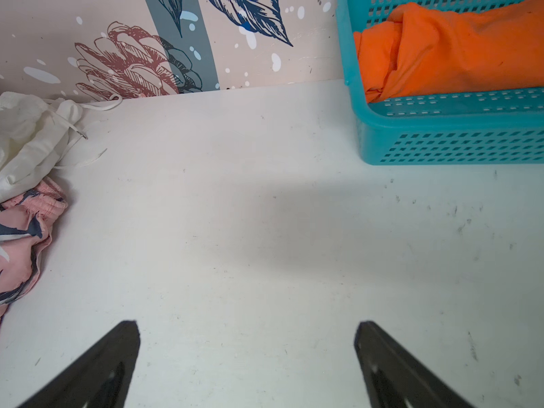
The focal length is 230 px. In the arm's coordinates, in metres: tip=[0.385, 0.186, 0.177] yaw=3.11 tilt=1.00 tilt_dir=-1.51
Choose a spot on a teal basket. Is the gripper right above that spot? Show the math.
Teal basket: at (511, 125)
Where the gripper would land: (268, 340)
Gap right in the image ≈ 0.225 m
Gap up in the image ≈ 0.153 m
Image right, in the arm's axes = (cos(yaw), sin(yaw)) = (cos(3.11), sin(3.11)) = (-1.000, 0.032)
Image up, in the arm's axes = (-sin(yaw), cos(yaw)) = (-0.032, -1.000)
Move = gap right × image right + gap up × image up = 0.225 × (-1.000, 0.032) + 0.153 × (-0.032, -1.000) = (-0.230, -0.146) m
Target = tip + move = (0.385, 0.186) + (-0.230, -0.146) = (0.155, 0.040) m
Length of the move = √((-0.230)² + (-0.146)²) = 0.272 m
Lined up (within 0.02 m)? 0.272 ≥ 0.02, so no
